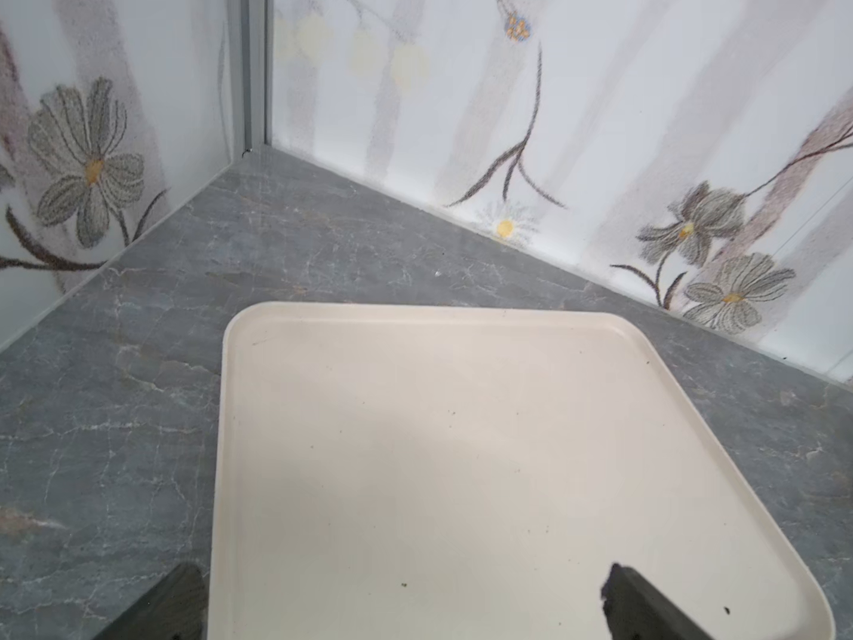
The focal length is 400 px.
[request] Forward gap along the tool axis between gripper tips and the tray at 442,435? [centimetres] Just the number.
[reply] 16.3
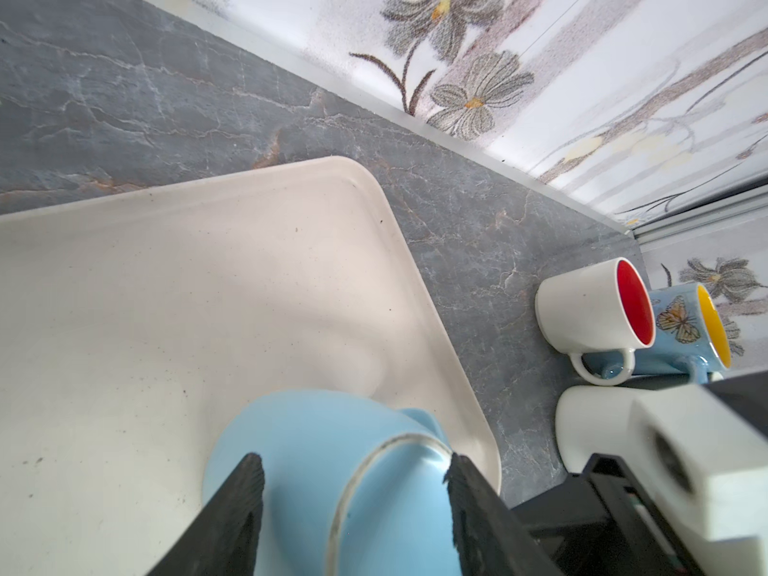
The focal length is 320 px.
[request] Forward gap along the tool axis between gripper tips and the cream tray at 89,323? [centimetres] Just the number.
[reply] 6.2
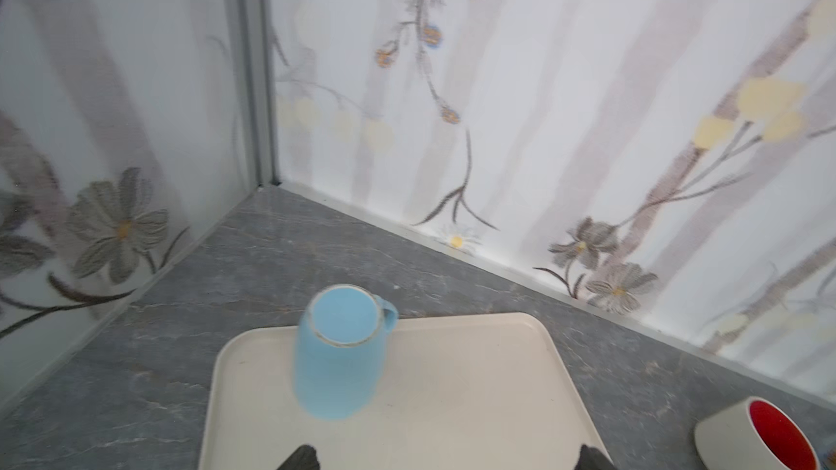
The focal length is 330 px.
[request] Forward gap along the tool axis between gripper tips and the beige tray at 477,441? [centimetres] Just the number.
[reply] 16.6
